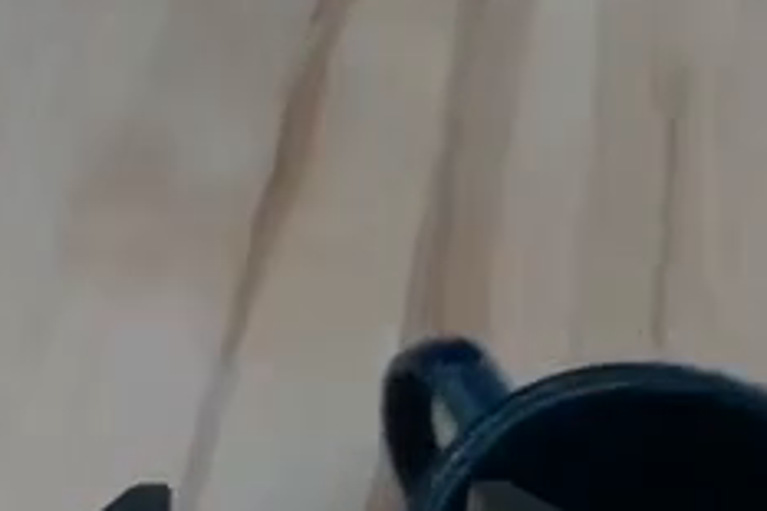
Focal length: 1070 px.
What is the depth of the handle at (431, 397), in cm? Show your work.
Actual size ≈ 3.0 cm
Opposite edges: (386, 444), (480, 347)
Apparent size = √((480 − 386)² + (444 − 347)²) = 135 px
Distance from the camera = focal length × actual size ÷ apparent size = 1070 × 3.0 ÷ 135 = 23.8 cm
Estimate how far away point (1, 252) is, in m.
0.302
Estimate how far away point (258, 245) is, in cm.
30.9
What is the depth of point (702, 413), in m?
0.195
